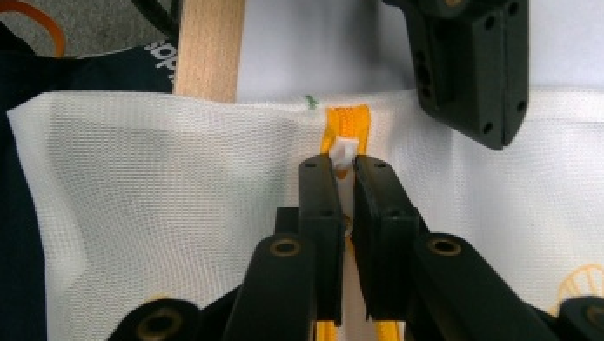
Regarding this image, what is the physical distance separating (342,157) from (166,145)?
52mm

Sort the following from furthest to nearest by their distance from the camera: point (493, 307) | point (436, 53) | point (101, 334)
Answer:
point (101, 334) > point (436, 53) > point (493, 307)

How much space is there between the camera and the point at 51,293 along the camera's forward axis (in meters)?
0.113

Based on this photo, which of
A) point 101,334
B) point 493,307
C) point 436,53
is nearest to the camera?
point 493,307

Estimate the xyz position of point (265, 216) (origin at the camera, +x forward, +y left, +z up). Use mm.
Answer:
(109, 10, -13)

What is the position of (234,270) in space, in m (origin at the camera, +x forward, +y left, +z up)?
(0.107, 0.019, -0.028)

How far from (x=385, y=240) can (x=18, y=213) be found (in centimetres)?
15.3

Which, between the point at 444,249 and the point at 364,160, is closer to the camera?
the point at 444,249

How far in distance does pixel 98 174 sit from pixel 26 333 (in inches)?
3.27

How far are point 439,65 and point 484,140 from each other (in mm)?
23

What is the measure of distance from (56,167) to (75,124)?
1.4 centimetres

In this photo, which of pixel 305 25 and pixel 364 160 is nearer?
pixel 364 160

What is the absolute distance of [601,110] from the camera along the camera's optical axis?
12.2cm

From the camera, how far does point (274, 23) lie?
116 mm

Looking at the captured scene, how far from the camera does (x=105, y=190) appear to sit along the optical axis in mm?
111

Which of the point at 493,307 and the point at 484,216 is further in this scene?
the point at 484,216

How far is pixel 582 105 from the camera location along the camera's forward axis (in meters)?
0.122

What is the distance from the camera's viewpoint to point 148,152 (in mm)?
111

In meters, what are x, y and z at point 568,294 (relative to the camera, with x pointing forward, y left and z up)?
(0.117, -0.084, -0.039)

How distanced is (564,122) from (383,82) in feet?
0.203

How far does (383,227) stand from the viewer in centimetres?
6.3

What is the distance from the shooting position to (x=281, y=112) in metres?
0.109

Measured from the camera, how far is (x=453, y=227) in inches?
4.58
